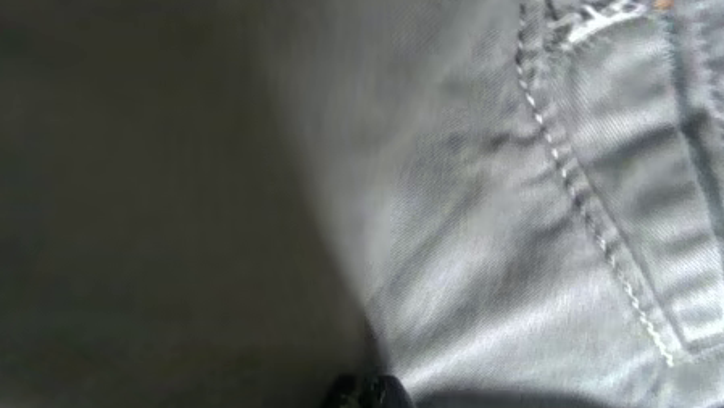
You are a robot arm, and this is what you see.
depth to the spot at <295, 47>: 8.1 centimetres
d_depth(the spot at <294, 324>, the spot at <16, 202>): 2.7 centimetres
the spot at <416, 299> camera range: 11.0 centimetres
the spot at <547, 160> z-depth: 11.1 centimetres
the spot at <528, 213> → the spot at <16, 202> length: 9.5 centimetres
